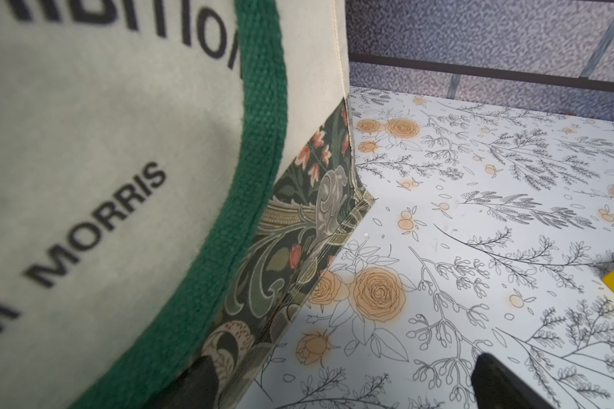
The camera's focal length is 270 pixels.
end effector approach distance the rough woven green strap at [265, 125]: 3.6 centimetres.
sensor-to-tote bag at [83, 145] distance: 5.5 centimetres.
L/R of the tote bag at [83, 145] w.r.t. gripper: Left.
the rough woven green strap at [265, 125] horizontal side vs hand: Left.
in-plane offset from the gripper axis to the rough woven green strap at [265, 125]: Left: 2.7 centimetres / up: 7.2 centimetres.
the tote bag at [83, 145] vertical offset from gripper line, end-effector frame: Up: 7.6 centimetres.
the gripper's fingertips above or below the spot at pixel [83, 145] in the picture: Below.
